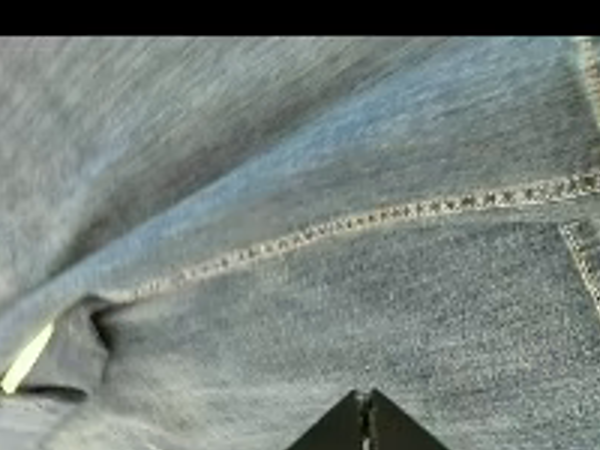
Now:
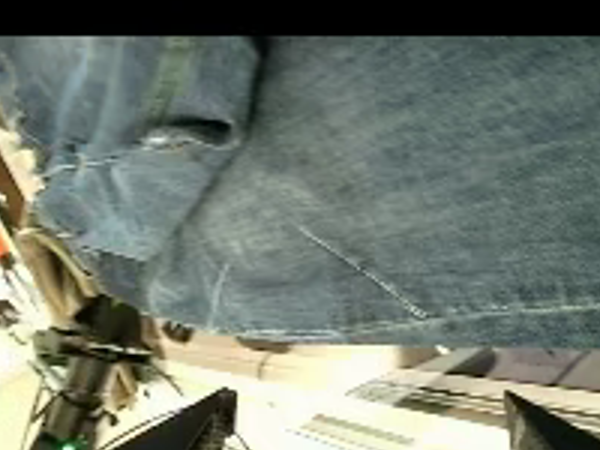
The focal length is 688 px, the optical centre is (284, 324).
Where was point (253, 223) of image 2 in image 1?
[104, 445]
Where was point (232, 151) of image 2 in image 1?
[83, 401]
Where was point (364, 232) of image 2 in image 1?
[201, 448]
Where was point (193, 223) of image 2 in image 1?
[42, 446]
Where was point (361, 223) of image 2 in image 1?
[197, 443]
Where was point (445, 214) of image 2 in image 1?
[256, 437]
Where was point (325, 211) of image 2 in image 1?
[168, 437]
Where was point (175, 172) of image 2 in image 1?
[29, 418]
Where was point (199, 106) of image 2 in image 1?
[54, 378]
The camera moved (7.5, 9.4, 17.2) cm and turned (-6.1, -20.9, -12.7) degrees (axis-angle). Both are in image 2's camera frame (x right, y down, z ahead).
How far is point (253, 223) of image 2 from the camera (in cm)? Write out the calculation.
In image 1: (104, 445)
Lens distortion: small
Without the rotation = (104, 445) rotated by (6.1, 20.9, 12.7) degrees = (345, 354)
Parallax in y = 354 − 223 = 131 px
Pixels from centre = 354 − 324 = 30 px
Depth = (focal length × move down − pixels from centre × move ahead) / parallax = (688 × 9.4 − 30 × 17.2) / 131 = (6467.2 − 516) / 131 = 5951.2 / 131 = 45.4 cm
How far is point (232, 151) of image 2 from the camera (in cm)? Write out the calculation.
In image 1: (83, 401)
Lens distortion: small
Without the rotation = (83, 401) rotated by (6.1, 20.9, 12.7) degrees = (335, 309)
Parallax in y = 309 − 151 = 158 px
Pixels from centre = 309 − 324 = -15 px
Depth = (focal length × move down − pixels from centre × move ahead) / parallax = (688 × 9.4 − (-15) × 17.2) / 158 = (6467.2 − (-258)) / 158 = 6725.2 / 158 = 42.6 cm
